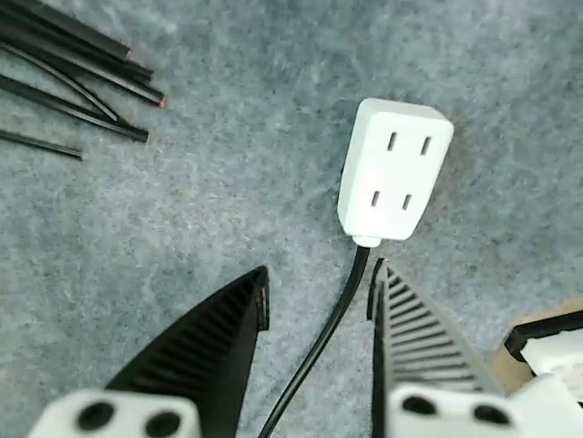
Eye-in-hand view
### What depth does the camera see the surface at column 566, row 182 at? Round it.
17 cm.

### Check the photo: how much farther is the surface at column 308, row 238 than the surface at column 521, row 15? Round it.
4 cm.

### how far is it the surface at column 566, row 182 to the surface at column 14, row 298
Round it.
24 cm.

### Are the camera and the surface at column 14, row 298 separated by more than 13 cm? (yes/no)
Yes.

### Out of the surface at column 107, row 194 and the surface at column 578, row 389, which is closer in?
The surface at column 107, row 194.

